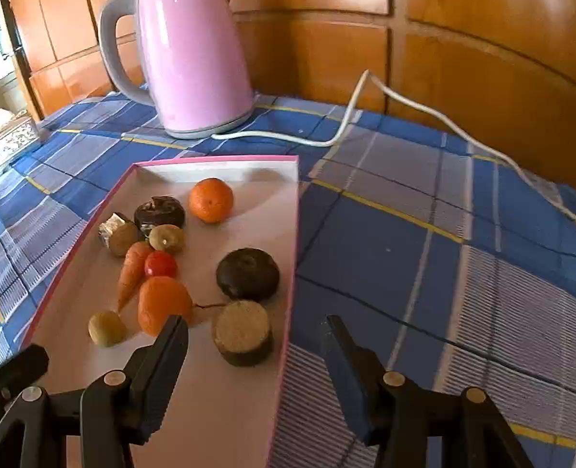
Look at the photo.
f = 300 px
From where this photo was taken, how far away is the dark round chunk at (243, 333)?
A: 0.157 meters
B: 0.253 meters
C: 0.060 meters
D: 0.097 meters
Answer: A
What's the distance from my viewpoint to pixel (185, 292)?
A: 1.109 meters
B: 0.324 meters
C: 0.175 meters
D: 0.599 meters
Answer: C
How far is the pink electric kettle at (190, 55) from where the picture was taken?
A: 0.551 meters
B: 0.305 meters
C: 0.094 meters
D: 0.169 meters
Answer: B
Is the shallow pink-rimmed tray at (212, 435) less than 0.05 meters away from where the picture was taken?
A: No
B: Yes
Answer: A
How far is pixel (301, 134) from where the picture was taken?
A: 0.371 meters
B: 0.554 meters
Answer: A
Quick one: depth of pixel (207, 254)?
A: 0.232 meters
B: 0.134 meters
Answer: A
Order pixel (152, 381) and pixel (481, 342) by distance to the camera: which is closest?
A: pixel (481, 342)
B: pixel (152, 381)
Answer: B
Nearer to camera: pixel (84, 149), or pixel (139, 416)?
A: pixel (139, 416)
B: pixel (84, 149)
Answer: A
